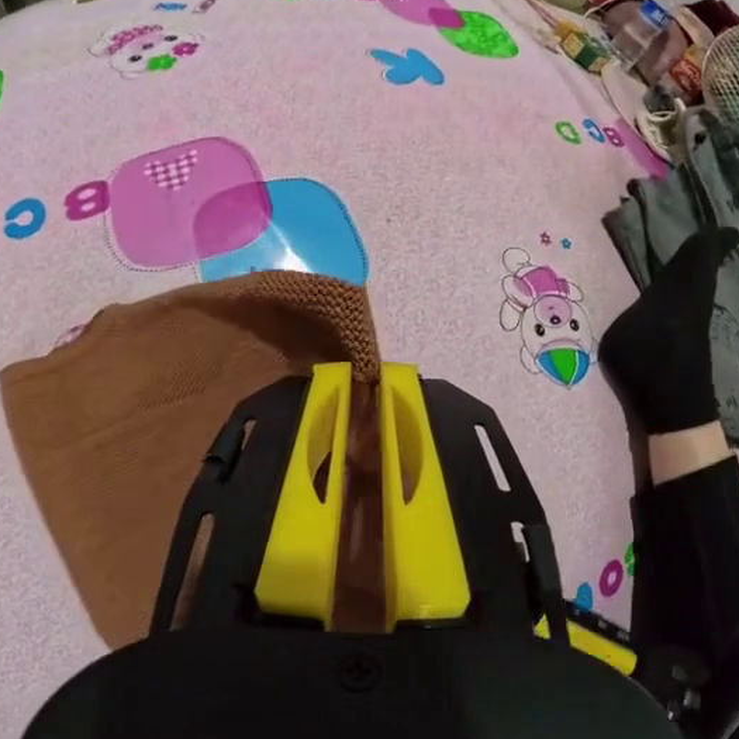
I'd like the distance from the camera to the spot at (548, 210).
46.3 centimeters
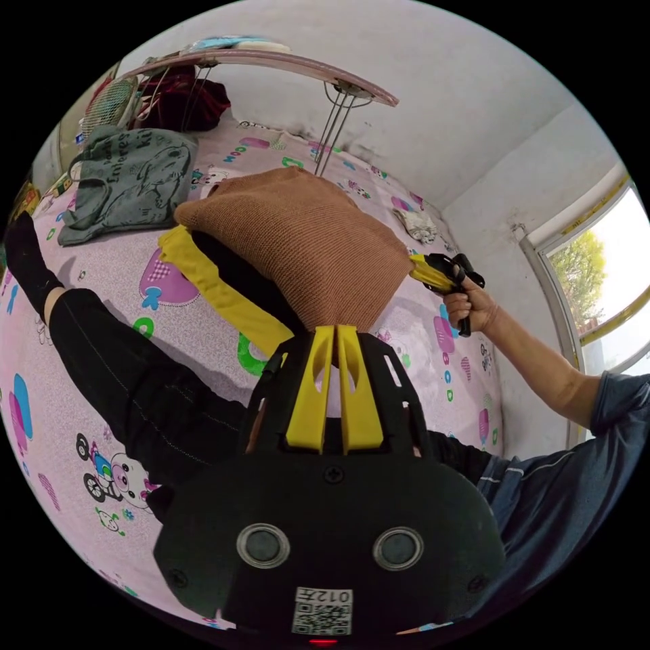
I'd like the distance from the camera to the spot at (316, 446).
6.1 centimeters
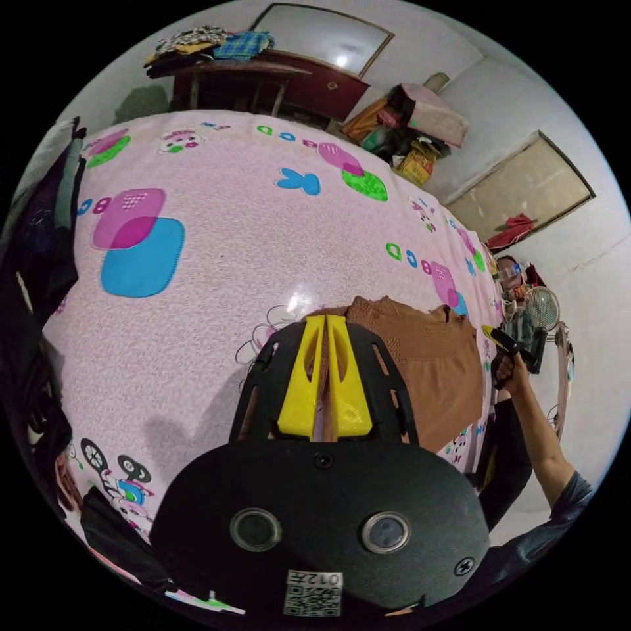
I'd like the distance from the camera to the spot at (380, 256).
38.8 centimeters
